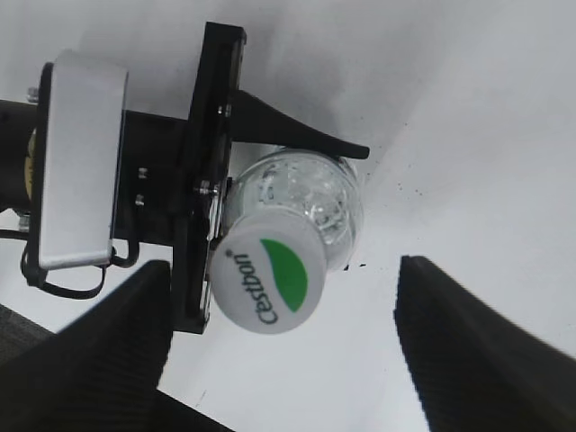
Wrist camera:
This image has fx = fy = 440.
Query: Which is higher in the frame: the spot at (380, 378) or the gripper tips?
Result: the gripper tips
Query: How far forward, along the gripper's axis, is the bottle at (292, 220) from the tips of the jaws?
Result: 0.013 metres
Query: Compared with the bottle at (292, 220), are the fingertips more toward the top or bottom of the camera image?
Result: bottom
